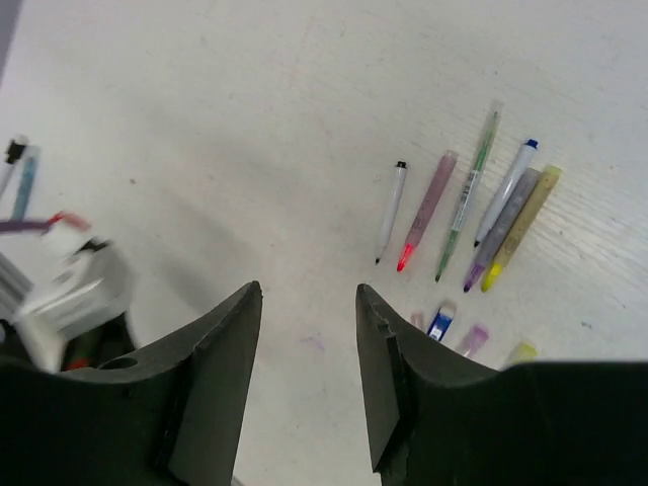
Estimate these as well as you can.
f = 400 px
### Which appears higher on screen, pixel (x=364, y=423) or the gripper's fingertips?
the gripper's fingertips

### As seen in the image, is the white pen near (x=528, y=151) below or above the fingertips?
above

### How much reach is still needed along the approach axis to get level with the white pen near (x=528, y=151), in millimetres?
159 millimetres

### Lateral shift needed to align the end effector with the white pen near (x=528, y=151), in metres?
right 0.156 metres

